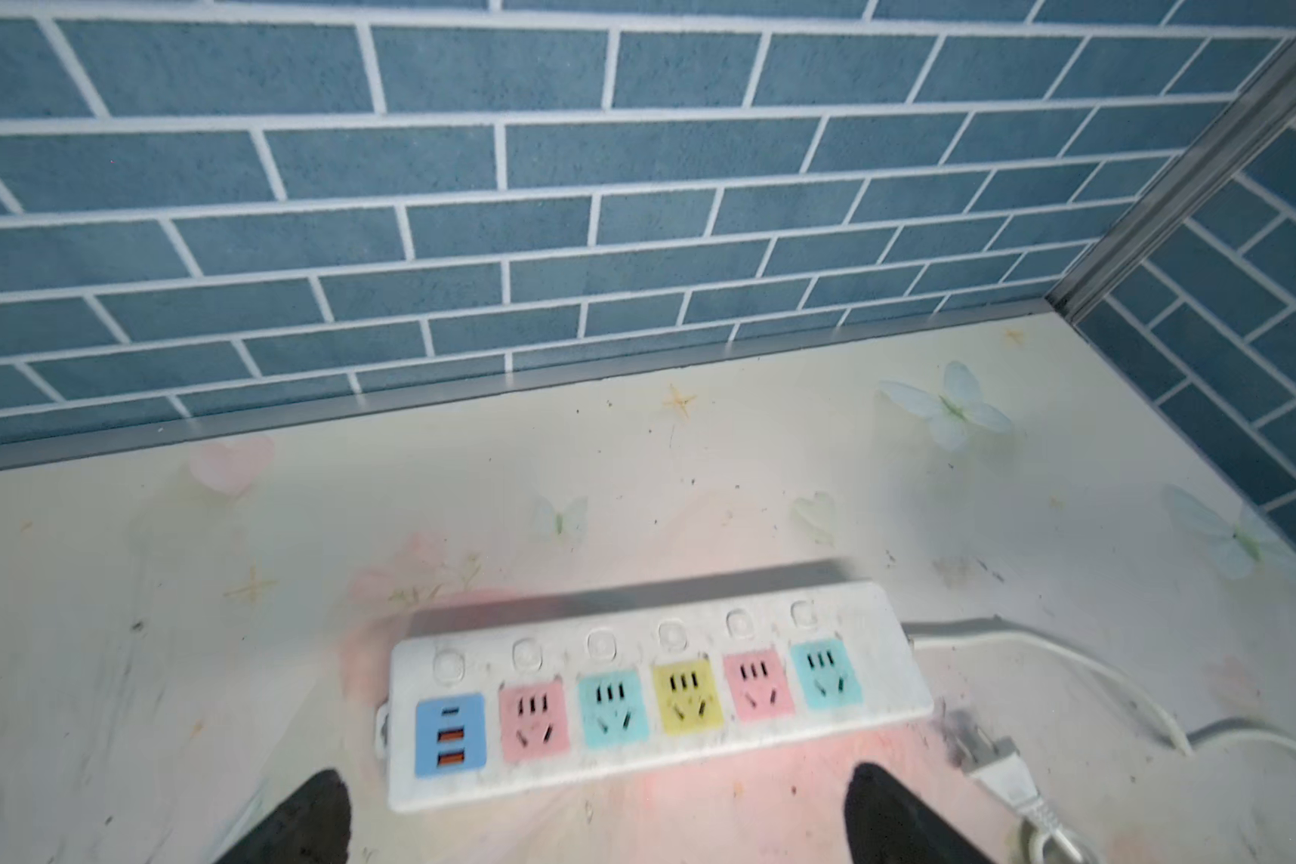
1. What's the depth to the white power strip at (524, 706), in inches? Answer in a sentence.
The white power strip at (524, 706) has a depth from the camera of 10.5 in.
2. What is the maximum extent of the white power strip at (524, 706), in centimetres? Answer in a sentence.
Lengthwise, the white power strip at (524, 706) comes in at around 29.7 cm.
